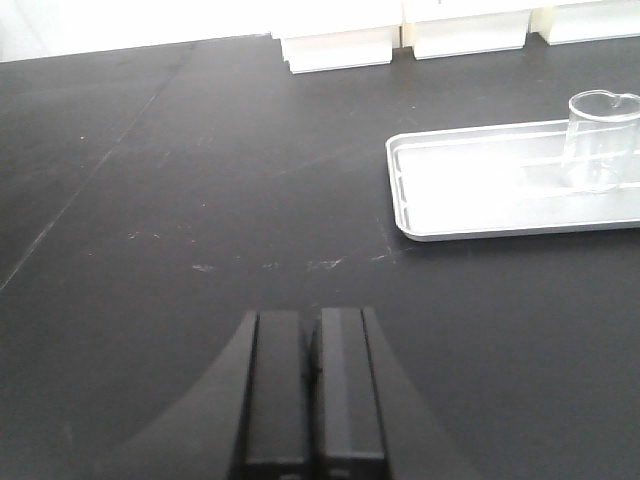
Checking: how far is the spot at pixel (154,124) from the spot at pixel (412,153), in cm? 30.5 cm
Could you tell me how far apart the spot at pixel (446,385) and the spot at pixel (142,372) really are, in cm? 16.8 cm
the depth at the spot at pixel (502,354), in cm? 25.7 cm
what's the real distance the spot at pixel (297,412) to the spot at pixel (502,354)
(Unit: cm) 20.6 cm
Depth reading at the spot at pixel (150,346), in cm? 29.5 cm
